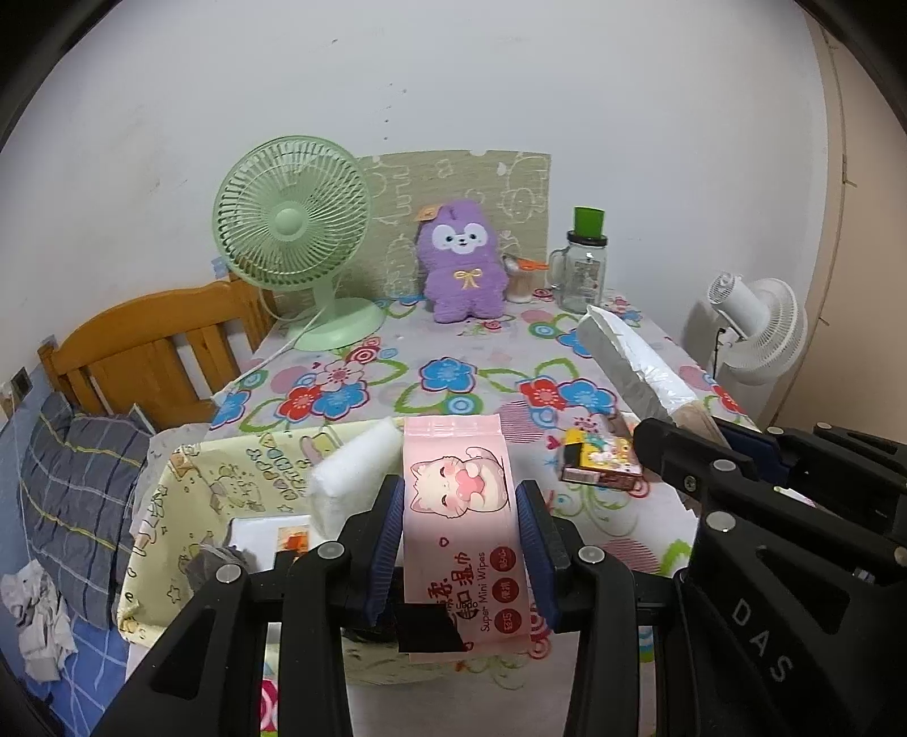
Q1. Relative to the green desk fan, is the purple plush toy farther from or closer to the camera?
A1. Farther.

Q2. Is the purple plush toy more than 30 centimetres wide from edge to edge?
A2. No.

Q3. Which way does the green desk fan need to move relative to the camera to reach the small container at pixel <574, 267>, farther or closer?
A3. Farther.

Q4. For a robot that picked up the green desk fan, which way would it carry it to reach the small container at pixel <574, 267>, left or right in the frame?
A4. Right.

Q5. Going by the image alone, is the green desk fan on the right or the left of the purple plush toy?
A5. Left.

